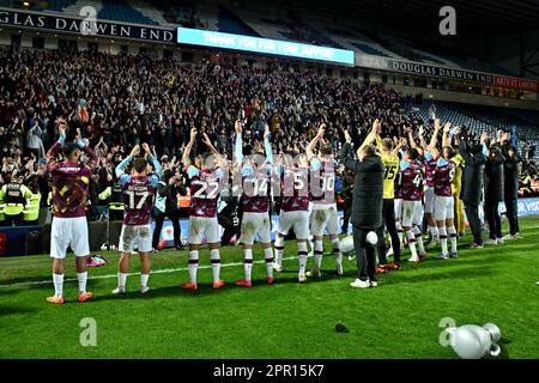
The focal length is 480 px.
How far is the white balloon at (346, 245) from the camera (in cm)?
1050.0
